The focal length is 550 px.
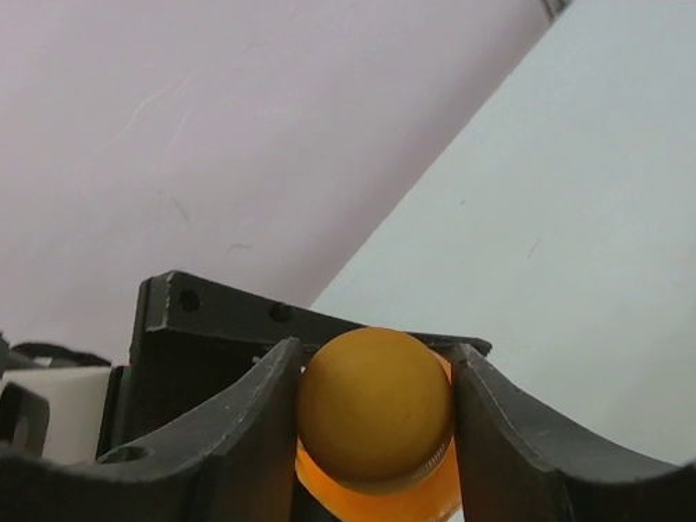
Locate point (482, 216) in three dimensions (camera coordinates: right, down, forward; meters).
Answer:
(0.172, -0.057, 0.691)

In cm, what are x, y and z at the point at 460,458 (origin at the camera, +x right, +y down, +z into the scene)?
(2.7, 4.8, 12.8)

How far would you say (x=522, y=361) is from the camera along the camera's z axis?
0.545 meters

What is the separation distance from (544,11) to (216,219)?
1.975 ft

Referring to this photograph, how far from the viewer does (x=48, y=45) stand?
0.588 m

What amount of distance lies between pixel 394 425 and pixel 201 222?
65.5 centimetres

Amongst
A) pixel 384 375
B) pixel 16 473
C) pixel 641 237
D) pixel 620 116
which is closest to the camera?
pixel 16 473

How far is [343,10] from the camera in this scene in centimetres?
71.4

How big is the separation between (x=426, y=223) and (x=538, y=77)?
267mm

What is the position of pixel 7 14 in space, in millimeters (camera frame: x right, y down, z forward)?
(-332, -240, 563)

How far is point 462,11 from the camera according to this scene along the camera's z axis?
79.3cm

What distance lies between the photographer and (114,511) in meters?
0.048

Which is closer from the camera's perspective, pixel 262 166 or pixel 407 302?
pixel 407 302

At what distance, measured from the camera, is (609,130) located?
641mm

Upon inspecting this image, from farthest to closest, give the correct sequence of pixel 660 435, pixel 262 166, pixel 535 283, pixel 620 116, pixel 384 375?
pixel 262 166 → pixel 620 116 → pixel 535 283 → pixel 660 435 → pixel 384 375

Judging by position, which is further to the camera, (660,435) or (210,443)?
(660,435)

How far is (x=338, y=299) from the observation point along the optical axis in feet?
2.537

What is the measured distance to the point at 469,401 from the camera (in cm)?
11.4

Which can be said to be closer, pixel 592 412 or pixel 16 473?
pixel 16 473

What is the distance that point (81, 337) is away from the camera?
0.729 meters

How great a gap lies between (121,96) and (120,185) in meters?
0.104

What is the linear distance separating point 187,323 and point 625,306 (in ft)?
1.493

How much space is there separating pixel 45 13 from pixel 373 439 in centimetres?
61.9
